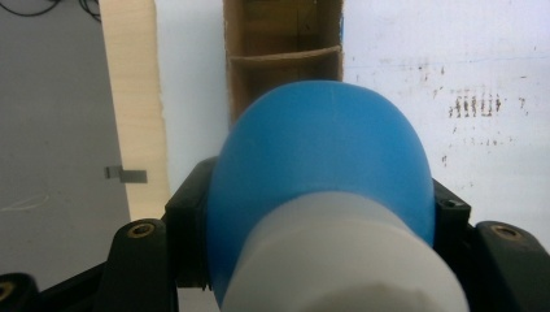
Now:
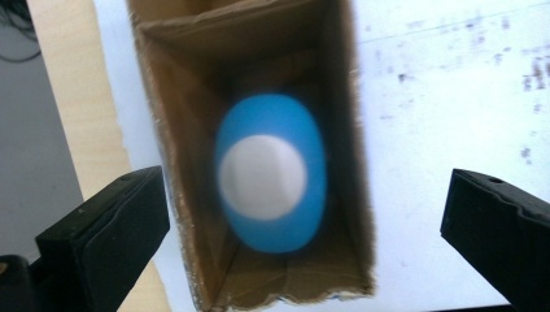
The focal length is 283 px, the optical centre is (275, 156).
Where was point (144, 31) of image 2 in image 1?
[232, 60]
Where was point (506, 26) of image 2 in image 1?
[442, 73]
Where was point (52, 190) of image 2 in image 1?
[44, 145]
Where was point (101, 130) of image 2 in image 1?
[144, 101]
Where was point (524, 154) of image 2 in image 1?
[443, 159]
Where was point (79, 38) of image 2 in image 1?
[136, 27]
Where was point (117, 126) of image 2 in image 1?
[157, 100]
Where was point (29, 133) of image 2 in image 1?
[26, 86]
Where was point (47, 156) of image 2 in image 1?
[42, 112]
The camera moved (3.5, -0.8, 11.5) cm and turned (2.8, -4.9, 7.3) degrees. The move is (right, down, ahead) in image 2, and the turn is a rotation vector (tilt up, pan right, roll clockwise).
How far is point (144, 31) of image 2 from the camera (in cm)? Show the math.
Match in image 1: (232, 60)
Lens distortion: small
Without the rotation = (232, 60) rotated by (-2.8, 4.9, -7.3) degrees = (246, 81)
Disparity in x = 246 - 144 = 102 px
Pixels from centre = 246 - 275 = -29 px
Depth = (focal length * move right - pixels from centre * move ahead) / disparity = (283 * 3.5 - (-29) * 11.5) / 102 = (990.5 - (-333.5)) / 102 = 1324 / 102 = 13.0 cm
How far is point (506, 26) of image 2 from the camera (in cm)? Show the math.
Match in image 1: (442, 73)
Lens distortion: small
Without the rotation = (442, 73) rotated by (-2.8, 4.9, -7.3) degrees = (462, 61)
Disparity in x = 462 - 506 = -44 px
Pixels from centre = 462 - 275 = 187 px
Depth = (focal length * move right - pixels from centre * move ahead) / disparity = (283 * 3.5 - 187 * 11.5) / (-44) = (990.5 - 2150.5) / (-44) = -1160 / (-44) = 26.4 cm
